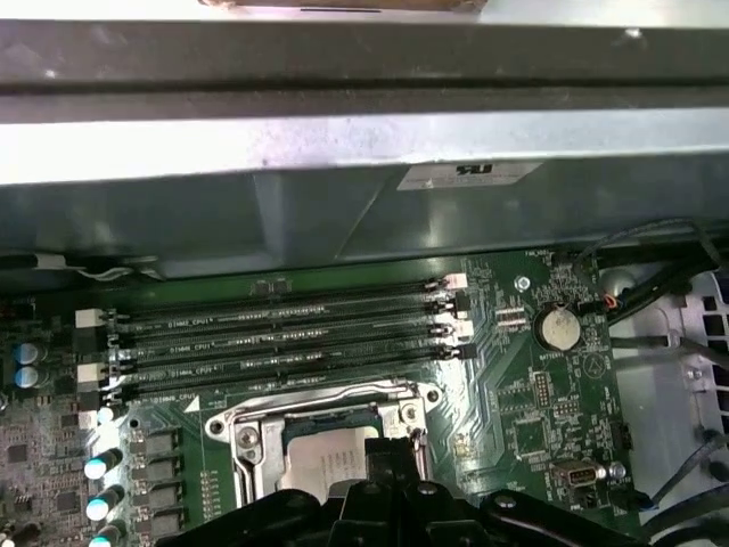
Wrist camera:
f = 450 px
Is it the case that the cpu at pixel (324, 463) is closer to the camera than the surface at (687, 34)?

no

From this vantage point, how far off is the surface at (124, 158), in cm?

5.0

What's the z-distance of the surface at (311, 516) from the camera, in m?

0.102

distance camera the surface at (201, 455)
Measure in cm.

18.5

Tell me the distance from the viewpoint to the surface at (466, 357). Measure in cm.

19.1

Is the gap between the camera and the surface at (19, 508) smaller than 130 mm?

no

